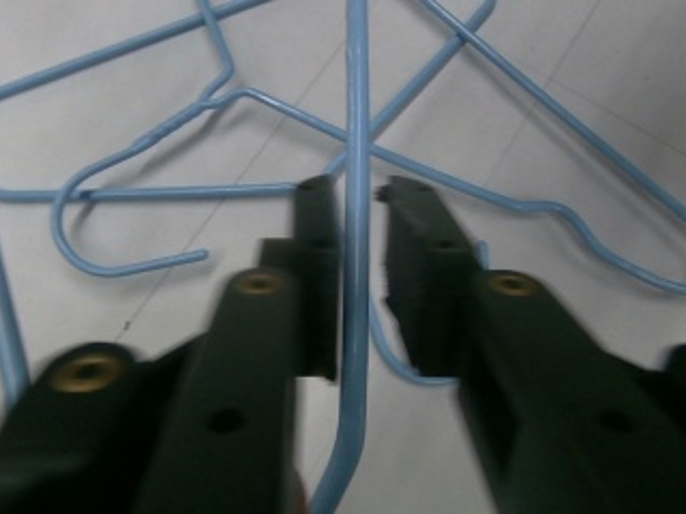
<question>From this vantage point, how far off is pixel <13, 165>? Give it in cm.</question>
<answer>19.7</answer>
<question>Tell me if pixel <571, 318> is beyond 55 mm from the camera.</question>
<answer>Yes</answer>
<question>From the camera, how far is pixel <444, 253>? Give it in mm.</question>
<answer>84</answer>
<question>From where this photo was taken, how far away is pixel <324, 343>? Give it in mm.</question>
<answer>90</answer>
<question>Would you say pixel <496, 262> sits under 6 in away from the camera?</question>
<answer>No</answer>
